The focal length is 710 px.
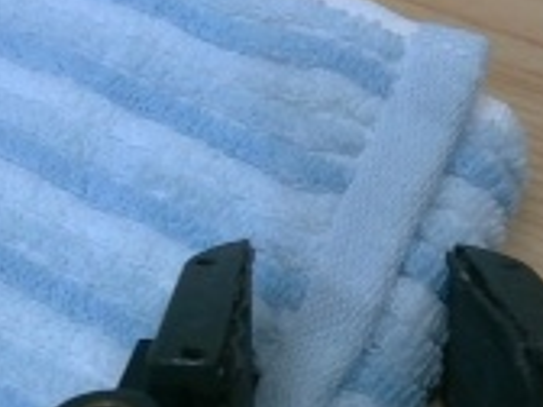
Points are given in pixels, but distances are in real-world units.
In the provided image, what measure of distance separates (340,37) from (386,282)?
1.72 inches

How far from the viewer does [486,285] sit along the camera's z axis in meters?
0.080

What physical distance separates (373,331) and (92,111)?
62mm

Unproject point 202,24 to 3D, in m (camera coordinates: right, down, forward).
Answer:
(-0.012, -0.032, 0.128)

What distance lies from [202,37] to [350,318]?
6.0 centimetres

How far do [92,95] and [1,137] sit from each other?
0.017 meters

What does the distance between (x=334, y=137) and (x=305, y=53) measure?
18 millimetres

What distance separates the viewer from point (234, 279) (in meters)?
0.085

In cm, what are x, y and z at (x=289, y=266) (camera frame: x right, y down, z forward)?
(0.3, 0.9, 10.1)

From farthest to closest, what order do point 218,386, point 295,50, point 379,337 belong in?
1. point 295,50
2. point 379,337
3. point 218,386

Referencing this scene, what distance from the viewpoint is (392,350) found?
9.6 centimetres

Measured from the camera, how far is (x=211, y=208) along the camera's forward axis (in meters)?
0.112

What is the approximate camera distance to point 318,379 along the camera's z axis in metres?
0.091

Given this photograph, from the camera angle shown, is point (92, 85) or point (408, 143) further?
point (92, 85)

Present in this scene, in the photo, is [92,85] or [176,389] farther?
[92,85]

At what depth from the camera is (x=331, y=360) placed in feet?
0.301

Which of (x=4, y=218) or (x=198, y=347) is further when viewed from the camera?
(x=4, y=218)

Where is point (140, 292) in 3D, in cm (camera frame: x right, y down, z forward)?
(-2.0, 1.3, 10.5)

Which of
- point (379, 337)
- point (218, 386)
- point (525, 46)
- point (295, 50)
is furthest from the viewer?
point (525, 46)

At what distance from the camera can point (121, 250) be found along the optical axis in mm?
109

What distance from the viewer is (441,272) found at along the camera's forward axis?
0.101 meters

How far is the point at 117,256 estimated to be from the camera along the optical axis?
109 millimetres

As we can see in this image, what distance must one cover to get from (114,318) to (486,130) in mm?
64
